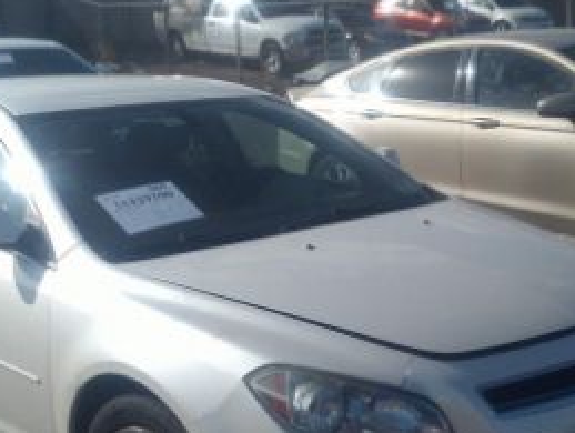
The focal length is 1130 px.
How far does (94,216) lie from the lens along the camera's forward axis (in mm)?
3890

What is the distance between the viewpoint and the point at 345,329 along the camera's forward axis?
124 inches

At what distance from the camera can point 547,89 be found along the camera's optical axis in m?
7.50

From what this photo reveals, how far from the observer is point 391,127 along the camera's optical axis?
824 cm

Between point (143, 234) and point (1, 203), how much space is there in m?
0.61

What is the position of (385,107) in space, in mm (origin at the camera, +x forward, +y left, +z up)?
(8356, -722, 796)

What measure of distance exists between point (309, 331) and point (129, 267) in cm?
78

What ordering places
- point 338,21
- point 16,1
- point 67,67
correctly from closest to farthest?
point 67,67 < point 338,21 < point 16,1

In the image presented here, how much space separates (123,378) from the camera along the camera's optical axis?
343 cm

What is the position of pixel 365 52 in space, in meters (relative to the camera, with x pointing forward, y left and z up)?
(23.64, -1.62, 3.39)

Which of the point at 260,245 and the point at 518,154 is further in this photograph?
the point at 518,154

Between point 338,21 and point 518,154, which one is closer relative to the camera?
point 518,154

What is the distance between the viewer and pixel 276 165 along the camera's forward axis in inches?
180

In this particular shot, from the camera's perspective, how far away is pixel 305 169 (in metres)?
4.60

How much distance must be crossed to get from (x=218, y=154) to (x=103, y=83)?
0.71 m

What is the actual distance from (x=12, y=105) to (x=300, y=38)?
65.2 ft

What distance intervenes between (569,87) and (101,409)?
479cm

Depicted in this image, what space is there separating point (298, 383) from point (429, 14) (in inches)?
967

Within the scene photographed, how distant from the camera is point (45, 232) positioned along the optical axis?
386cm

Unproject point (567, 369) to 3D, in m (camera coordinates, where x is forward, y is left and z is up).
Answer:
(3.09, -0.78, -0.43)

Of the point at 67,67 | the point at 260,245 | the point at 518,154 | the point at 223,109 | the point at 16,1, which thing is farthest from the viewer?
the point at 16,1

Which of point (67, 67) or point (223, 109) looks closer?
point (223, 109)

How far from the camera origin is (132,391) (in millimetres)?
3422
